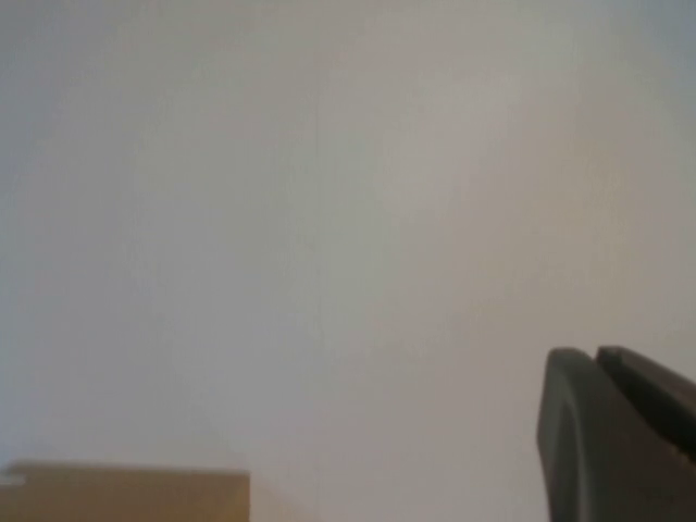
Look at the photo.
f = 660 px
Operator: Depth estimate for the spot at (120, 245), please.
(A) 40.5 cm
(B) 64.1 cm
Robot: (B)
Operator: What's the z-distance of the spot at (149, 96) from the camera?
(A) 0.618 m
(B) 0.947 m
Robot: (A)
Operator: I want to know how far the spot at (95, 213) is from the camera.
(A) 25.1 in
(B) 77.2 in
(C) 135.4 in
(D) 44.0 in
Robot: (A)
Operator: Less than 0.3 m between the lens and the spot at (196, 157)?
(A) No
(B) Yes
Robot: (A)
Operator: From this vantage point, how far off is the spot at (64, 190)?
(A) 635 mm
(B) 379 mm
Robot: (A)
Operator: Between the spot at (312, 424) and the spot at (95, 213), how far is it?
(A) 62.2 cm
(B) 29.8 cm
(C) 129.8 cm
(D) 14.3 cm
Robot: (B)
